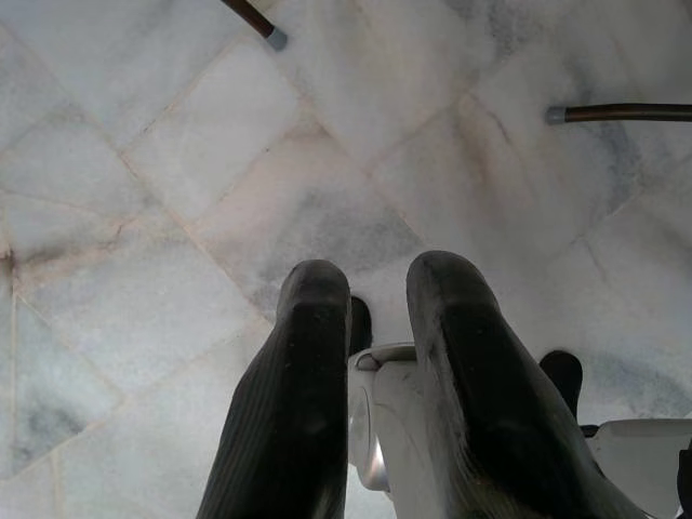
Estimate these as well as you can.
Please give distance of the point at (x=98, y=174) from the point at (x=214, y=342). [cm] roughly 29.4 centimeters
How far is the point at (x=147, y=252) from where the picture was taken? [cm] roughly 63.7 centimeters
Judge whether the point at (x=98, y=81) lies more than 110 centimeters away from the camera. no
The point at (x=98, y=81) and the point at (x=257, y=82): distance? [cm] roughly 22.8 centimeters
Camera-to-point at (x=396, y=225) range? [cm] roughly 64.6 centimeters
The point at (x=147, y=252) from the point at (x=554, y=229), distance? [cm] roughly 59.8 centimeters
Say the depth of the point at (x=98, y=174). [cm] roughly 63.5 centimeters
